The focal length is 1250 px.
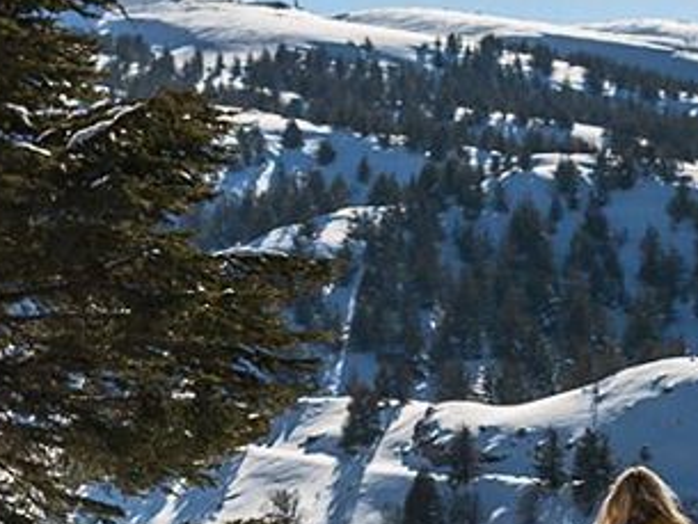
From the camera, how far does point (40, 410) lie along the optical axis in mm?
10053

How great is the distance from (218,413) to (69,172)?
7.48 feet

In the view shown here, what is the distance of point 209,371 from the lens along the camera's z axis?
400 inches

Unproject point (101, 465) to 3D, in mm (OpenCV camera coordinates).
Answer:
(-2061, 1696, 10227)

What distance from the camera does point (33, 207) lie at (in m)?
8.87

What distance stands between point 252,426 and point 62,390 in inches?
62.8

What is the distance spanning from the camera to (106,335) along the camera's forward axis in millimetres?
9863

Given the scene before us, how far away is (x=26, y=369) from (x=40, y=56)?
8.27 ft

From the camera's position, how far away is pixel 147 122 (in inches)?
378

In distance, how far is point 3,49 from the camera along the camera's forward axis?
8983 mm

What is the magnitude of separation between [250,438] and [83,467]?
1.51 metres

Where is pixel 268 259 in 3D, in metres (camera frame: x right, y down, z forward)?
(-0.69, -0.01, 10.72)

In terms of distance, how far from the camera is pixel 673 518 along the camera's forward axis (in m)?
5.40

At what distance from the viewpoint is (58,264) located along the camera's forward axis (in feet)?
30.5

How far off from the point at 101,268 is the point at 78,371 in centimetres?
116

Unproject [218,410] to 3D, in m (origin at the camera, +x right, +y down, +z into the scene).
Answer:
(-1.06, 1.21, 10.01)

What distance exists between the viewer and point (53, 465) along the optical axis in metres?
11.0

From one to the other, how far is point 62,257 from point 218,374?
1725 mm
